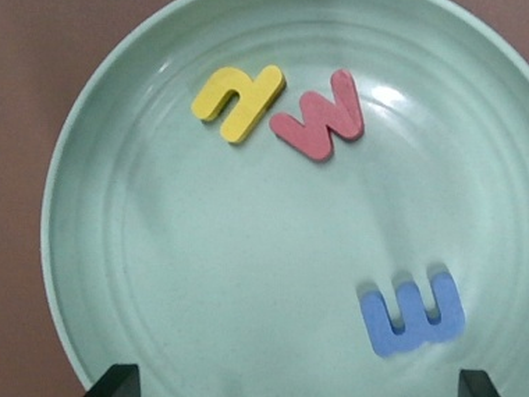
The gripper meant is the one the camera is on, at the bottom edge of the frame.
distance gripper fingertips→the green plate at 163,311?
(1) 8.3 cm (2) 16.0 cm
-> 1
